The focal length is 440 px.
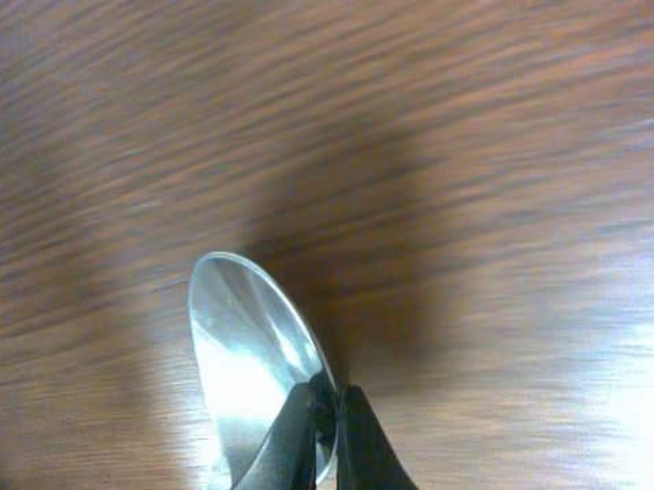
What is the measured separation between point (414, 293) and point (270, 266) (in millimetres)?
33

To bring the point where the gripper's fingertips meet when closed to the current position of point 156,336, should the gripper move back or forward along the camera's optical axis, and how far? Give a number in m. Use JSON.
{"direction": "forward", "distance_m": 0.022}

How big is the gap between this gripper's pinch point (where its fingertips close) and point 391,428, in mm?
19

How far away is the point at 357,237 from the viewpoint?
3.75 inches

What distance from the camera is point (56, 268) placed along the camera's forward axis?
122mm

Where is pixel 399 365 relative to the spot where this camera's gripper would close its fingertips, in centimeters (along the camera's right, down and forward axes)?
(1.7, -0.8, 0.4)

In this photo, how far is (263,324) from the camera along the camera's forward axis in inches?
4.00

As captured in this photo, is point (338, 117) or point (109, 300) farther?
point (109, 300)

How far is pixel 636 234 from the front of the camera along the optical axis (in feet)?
0.263

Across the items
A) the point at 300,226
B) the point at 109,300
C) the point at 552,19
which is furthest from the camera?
the point at 109,300

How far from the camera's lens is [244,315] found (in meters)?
0.103

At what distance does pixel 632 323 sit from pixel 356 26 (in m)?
0.078

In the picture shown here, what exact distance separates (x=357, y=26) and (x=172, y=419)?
109 millimetres

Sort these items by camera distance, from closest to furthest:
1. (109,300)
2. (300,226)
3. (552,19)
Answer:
(552,19) → (300,226) → (109,300)

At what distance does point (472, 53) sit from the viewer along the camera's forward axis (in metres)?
0.082

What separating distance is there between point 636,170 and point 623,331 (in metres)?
0.030

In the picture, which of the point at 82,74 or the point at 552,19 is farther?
the point at 82,74

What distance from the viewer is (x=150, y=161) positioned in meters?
0.106

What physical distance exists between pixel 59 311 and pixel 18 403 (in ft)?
0.133

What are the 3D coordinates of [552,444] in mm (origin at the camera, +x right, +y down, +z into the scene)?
(48, 42, 93)

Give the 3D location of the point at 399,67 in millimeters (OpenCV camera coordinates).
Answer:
(14, -35, 86)

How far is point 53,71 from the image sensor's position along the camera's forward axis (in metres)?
0.108

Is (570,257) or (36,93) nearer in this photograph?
(570,257)

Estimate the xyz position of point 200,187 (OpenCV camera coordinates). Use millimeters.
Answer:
(-29, -14, 103)

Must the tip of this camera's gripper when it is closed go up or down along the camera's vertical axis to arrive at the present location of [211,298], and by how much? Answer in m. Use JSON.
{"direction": "up", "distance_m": 0.022}

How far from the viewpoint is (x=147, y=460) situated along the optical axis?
127mm

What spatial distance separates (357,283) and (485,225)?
0.029m
